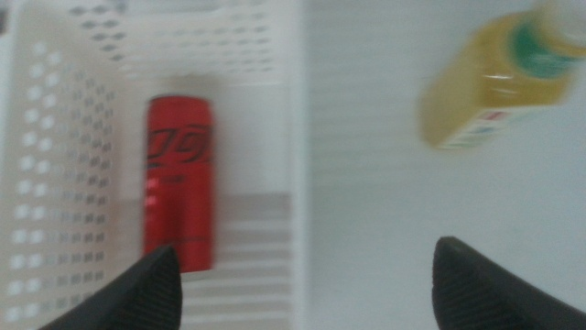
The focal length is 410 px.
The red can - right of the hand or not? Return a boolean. false
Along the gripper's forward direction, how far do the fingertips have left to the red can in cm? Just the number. 17.5
